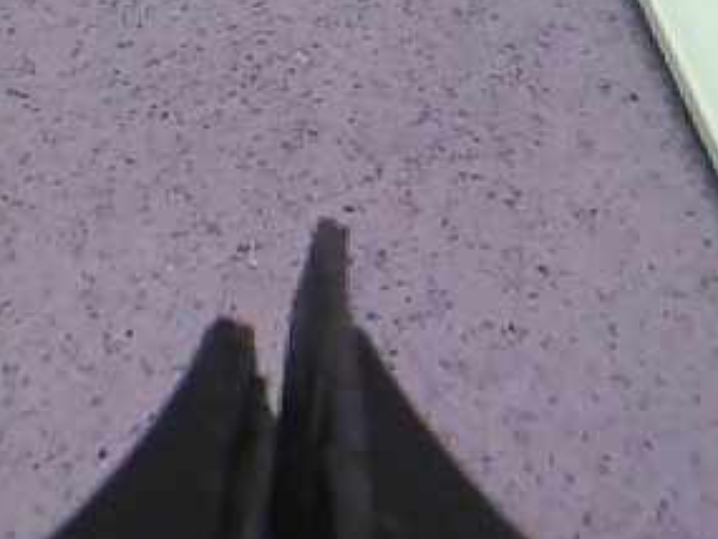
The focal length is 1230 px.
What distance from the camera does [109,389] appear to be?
291mm

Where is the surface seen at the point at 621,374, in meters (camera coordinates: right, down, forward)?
(0.063, 0.025, 0.309)

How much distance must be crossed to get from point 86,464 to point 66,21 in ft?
0.464

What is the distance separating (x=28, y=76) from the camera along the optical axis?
1.123 feet

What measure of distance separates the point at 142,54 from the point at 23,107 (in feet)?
0.125

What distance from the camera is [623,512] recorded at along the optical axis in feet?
0.947

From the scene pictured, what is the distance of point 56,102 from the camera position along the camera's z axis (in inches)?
13.30

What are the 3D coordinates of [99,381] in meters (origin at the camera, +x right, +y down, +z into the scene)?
(-0.061, 0.026, 0.292)

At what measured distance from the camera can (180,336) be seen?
300 millimetres

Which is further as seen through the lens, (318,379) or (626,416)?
(626,416)

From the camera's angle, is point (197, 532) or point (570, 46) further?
point (570, 46)

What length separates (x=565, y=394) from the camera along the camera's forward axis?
30.4cm

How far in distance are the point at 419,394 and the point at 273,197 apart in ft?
0.220

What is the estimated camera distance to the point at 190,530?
0.083 metres

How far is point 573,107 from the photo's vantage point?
35.9cm

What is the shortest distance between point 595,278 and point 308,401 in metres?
0.220

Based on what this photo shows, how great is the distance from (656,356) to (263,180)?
110 millimetres

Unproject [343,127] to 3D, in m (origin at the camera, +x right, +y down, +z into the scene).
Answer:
(-0.004, -0.040, 0.344)

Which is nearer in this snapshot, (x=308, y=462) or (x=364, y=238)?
(x=308, y=462)

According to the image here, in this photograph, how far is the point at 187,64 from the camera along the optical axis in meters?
0.352

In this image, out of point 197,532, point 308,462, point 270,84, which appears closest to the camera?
point 197,532

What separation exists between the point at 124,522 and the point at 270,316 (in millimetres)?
222

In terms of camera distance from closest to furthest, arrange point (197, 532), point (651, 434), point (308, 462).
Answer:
point (197, 532) < point (308, 462) < point (651, 434)
